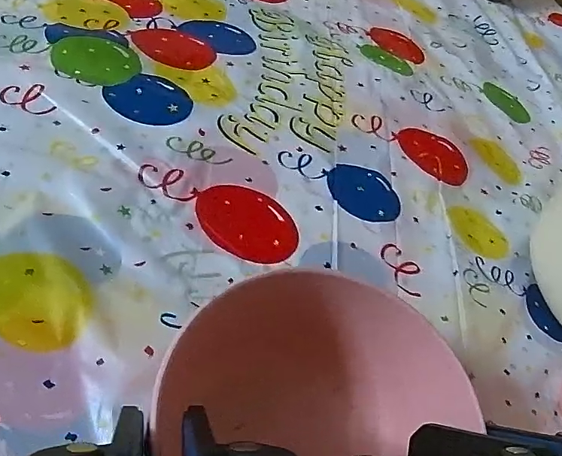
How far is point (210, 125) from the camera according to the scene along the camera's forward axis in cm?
30.8

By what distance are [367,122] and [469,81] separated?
155 mm

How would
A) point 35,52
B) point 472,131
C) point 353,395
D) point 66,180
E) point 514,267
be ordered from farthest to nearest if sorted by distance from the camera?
point 472,131 → point 514,267 → point 35,52 → point 66,180 → point 353,395

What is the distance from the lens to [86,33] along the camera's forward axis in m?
0.325

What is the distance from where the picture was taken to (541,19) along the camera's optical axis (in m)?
0.643

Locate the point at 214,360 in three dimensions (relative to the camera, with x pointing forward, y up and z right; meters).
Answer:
(0.179, -0.043, -0.021)

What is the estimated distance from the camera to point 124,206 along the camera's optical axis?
0.255 meters

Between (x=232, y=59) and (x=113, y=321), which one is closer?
(x=113, y=321)

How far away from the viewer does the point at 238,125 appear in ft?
1.035

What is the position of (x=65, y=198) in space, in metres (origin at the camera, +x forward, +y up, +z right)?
(0.247, 0.015, -0.098)

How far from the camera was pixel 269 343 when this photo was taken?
7.65 inches

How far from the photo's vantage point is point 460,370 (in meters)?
0.186

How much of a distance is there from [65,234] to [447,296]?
0.194m

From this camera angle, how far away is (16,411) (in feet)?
0.600

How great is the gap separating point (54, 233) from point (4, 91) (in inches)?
4.06

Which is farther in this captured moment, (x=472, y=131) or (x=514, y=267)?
(x=472, y=131)

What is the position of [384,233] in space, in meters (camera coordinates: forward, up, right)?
(0.301, -0.002, 0.056)

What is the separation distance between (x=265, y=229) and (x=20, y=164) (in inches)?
4.85

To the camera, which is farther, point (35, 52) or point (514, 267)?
point (514, 267)

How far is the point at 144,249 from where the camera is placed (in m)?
0.244

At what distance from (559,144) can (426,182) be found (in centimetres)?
19.6

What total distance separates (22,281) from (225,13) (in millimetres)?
259

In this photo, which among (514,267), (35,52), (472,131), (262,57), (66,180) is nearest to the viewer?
(66,180)
